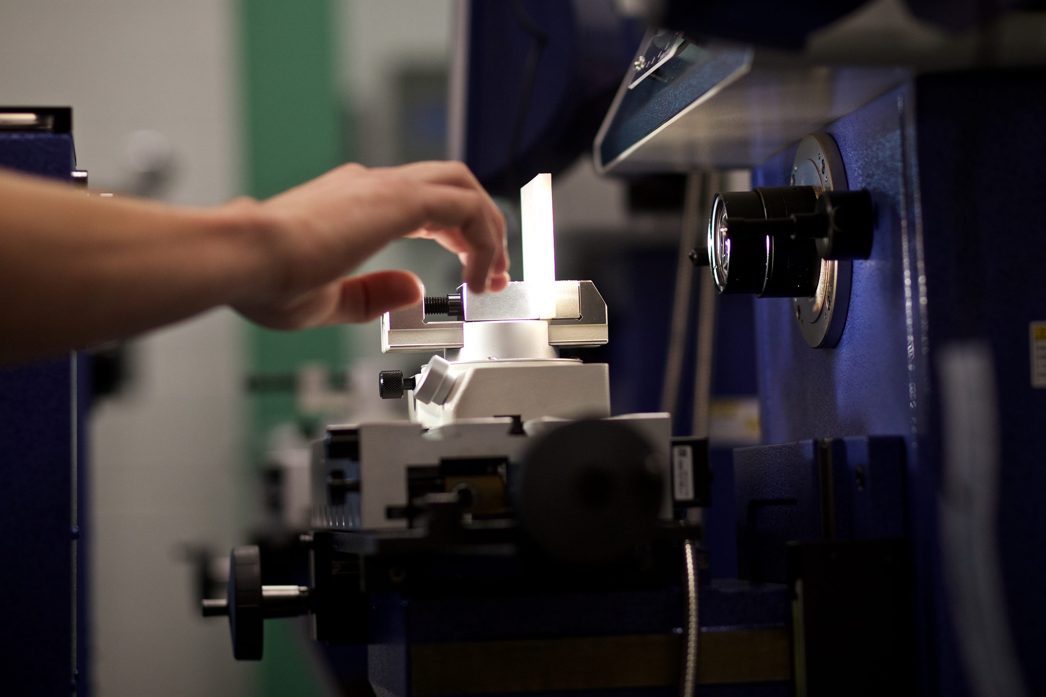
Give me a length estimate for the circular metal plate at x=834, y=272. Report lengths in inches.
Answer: Approx. 5 in.
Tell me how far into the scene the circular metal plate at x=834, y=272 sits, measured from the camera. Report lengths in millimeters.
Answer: Approx. 935 mm.
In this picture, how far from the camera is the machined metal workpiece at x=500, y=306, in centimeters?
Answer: Approx. 90 cm.
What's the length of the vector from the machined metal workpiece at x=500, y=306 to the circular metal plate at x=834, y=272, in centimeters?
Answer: Approx. 19 cm.
